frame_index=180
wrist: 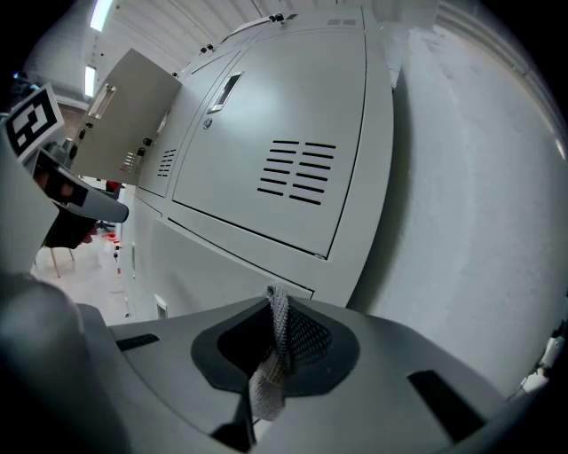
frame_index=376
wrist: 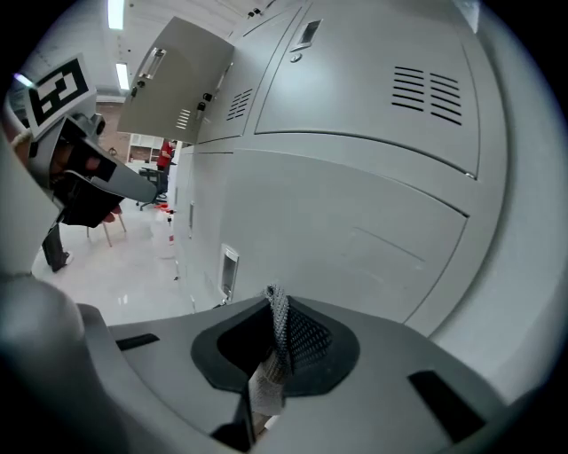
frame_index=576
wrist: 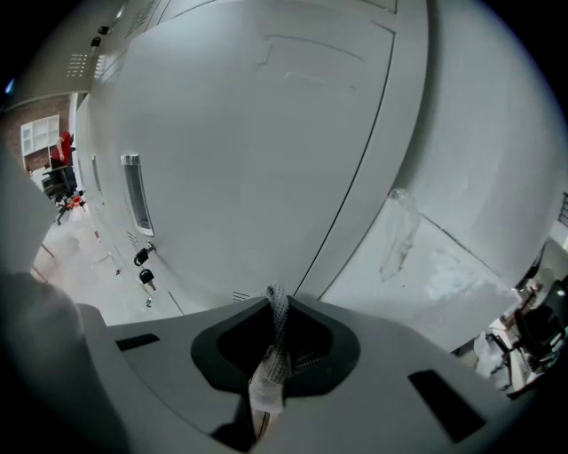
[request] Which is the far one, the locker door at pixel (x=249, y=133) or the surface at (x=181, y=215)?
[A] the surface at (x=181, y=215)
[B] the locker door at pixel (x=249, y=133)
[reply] [A] the surface at (x=181, y=215)
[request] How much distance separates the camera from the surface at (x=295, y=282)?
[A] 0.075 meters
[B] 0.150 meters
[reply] [B] 0.150 meters
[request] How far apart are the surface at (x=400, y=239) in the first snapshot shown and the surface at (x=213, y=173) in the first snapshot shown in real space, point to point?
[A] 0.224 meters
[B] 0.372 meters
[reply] [A] 0.224 meters
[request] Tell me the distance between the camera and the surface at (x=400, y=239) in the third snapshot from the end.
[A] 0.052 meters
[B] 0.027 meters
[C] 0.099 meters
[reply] [C] 0.099 meters
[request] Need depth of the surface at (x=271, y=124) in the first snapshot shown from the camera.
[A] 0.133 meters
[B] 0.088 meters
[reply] [A] 0.133 meters
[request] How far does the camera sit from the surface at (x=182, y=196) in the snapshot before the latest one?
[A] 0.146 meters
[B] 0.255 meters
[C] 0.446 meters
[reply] [C] 0.446 meters
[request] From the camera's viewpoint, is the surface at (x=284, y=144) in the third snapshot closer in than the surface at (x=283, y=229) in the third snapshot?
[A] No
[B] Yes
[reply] [B] Yes
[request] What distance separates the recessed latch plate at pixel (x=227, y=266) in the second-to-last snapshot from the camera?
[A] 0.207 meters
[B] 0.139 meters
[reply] [A] 0.207 meters
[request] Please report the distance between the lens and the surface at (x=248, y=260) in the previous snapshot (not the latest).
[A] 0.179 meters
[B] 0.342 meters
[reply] [A] 0.179 meters
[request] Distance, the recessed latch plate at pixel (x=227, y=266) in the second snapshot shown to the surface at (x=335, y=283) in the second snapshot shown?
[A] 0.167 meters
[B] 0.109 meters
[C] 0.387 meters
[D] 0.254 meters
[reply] [A] 0.167 meters
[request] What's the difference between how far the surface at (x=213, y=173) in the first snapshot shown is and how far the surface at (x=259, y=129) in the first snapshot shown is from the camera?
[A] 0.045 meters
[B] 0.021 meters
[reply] [B] 0.021 meters
